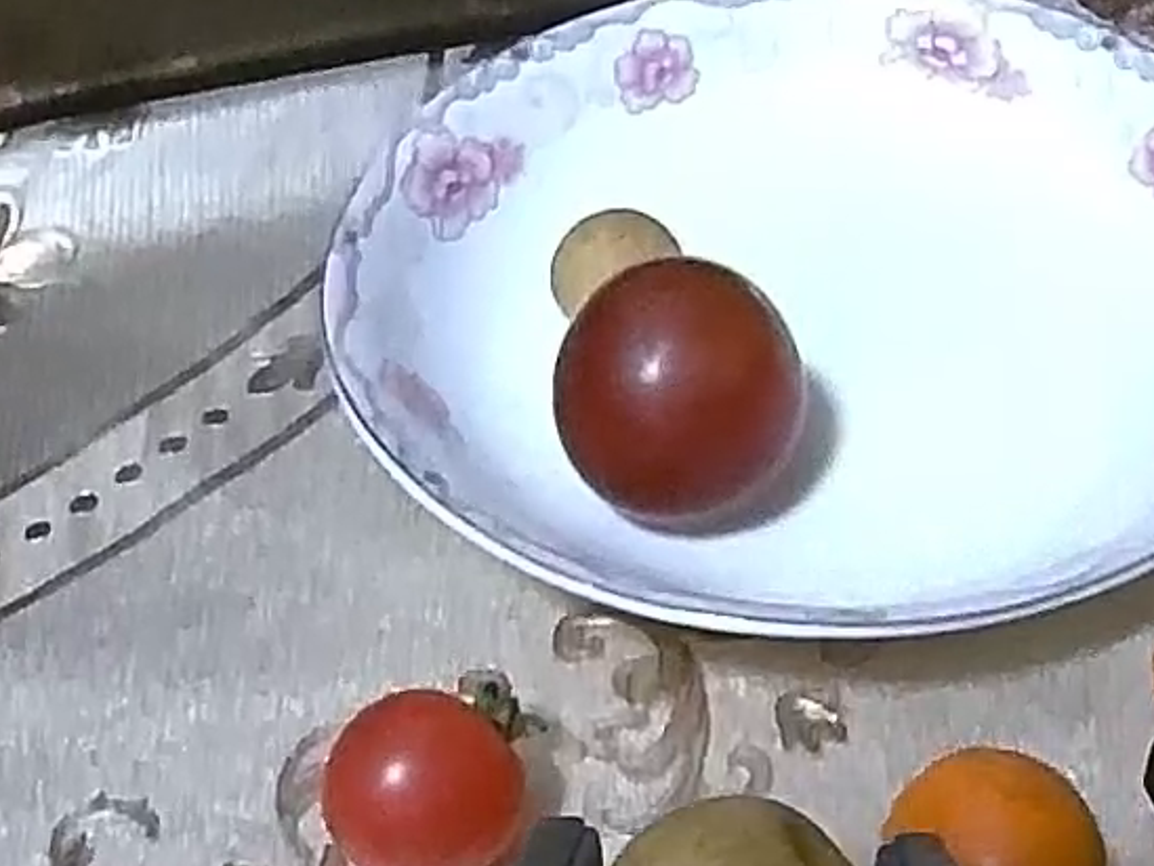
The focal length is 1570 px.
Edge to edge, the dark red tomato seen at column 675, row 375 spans 39 millimeters.
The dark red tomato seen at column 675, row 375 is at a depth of 236 millimeters.
